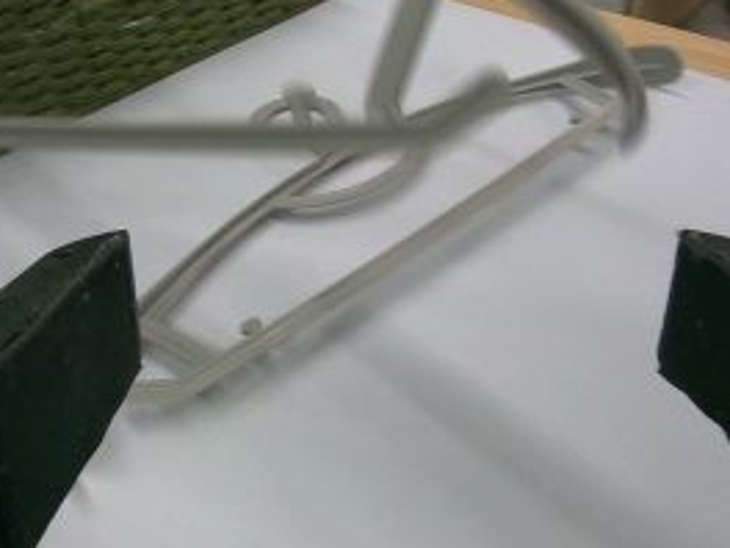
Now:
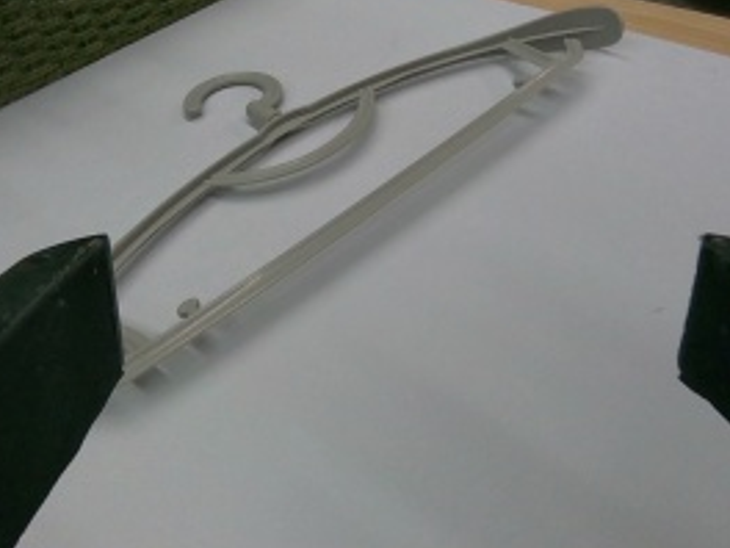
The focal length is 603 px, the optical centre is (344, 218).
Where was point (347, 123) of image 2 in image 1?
[404, 151]
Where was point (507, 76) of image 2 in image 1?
[564, 111]
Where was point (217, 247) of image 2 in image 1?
[277, 268]
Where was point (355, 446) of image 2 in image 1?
[406, 472]
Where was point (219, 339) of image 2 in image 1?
[279, 358]
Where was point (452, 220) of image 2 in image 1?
[505, 253]
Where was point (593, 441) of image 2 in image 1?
[640, 484]
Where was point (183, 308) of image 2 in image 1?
[246, 326]
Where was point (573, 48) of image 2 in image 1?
[631, 89]
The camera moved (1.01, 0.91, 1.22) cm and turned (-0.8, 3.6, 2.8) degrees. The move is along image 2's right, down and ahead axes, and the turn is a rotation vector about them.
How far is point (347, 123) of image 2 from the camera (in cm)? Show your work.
Match in image 1: (404, 151)
Lens distortion: small
Without the rotation = (404, 151) rotated by (0.8, -3.6, -2.8) degrees = (362, 141)
Shift in y = 141 − 123 = 18 px
Pixels from centre = 141 − 218 = -77 px
Depth = (focal length × move down − pixels from centre × move ahead) / shift = (603 × 0.91 − (-77) × 1.22) / 18 = (548.73 − (-93.94)) / 18 = 642.67 / 18 = 35.7 cm
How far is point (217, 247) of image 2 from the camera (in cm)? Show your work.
Match in image 1: (277, 268)
Lens distortion: small
Without the rotation = (277, 268) rotated by (0.8, -3.6, -2.8) degrees = (241, 264)
Shift in x = 241 − 217 = 24 px
Pixels from centre = 241 − 344 = -103 px
Depth = (focal length × move right − pixels from centre × move ahead) / shift = (603 × 1.01 − (-103) × 1.22) / 24 = (609.03 − (-125.66)) / 24 = 734.69 / 24 = 30.6 cm
